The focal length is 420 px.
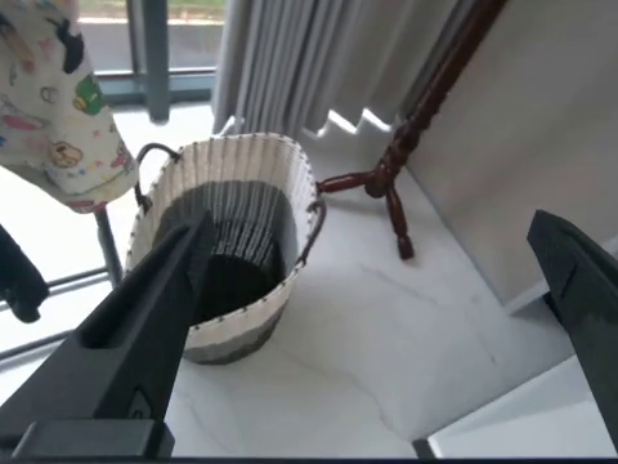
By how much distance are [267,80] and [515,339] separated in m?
1.195

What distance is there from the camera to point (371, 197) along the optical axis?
149.2cm

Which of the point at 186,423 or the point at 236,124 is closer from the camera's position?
the point at 186,423

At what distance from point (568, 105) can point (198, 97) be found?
117.6cm

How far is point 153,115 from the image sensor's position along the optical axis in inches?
53.69

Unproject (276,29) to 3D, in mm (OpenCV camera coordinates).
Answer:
(-90, -566, 1163)

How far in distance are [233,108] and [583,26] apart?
1040 mm

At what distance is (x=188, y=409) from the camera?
1024 millimetres

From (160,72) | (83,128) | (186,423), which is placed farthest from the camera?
(160,72)

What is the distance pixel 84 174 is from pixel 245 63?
2.864ft

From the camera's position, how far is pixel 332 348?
3.955 feet

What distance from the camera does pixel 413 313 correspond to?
134.4 cm

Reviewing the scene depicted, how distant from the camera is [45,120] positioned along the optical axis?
455mm

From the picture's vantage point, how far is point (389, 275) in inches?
55.21

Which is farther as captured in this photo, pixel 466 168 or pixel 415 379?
pixel 466 168

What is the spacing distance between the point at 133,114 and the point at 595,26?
1.339m

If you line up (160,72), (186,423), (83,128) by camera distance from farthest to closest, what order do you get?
1. (160,72)
2. (186,423)
3. (83,128)

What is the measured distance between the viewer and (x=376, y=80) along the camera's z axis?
1528mm

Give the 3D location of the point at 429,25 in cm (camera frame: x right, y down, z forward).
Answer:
(42.5, -73.0, 143.4)

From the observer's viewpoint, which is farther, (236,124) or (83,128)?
(236,124)

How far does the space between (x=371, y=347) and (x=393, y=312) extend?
14.8cm

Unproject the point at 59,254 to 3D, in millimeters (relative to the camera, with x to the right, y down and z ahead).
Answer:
(-627, 57, 1087)

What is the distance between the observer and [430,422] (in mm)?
1156
